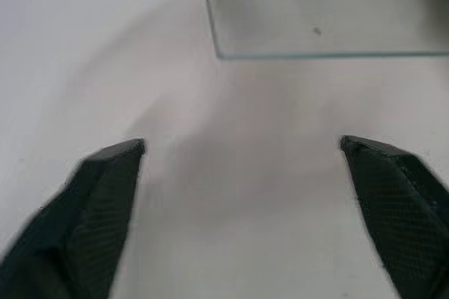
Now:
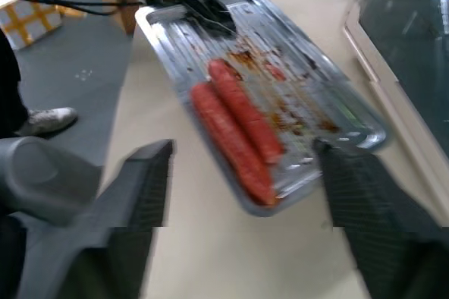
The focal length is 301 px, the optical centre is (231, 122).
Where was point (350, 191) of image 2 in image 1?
on the gripper
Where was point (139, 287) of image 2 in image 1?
on the gripper
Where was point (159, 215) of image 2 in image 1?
on the gripper
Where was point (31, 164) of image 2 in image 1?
out of view
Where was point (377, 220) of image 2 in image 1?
on the gripper
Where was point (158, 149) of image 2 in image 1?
on the gripper
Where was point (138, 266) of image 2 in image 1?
on the gripper
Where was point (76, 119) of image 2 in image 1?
out of view
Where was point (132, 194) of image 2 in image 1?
on the gripper
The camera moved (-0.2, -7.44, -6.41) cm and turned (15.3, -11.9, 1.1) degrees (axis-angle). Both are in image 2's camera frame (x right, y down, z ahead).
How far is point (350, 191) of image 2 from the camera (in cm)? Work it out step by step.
In image 1: it moves with the camera, so can't triangulate
Depth ≈ 7.5 cm
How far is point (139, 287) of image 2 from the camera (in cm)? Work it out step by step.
In image 1: it moves with the camera, so can't triangulate
Depth ≈ 7.0 cm
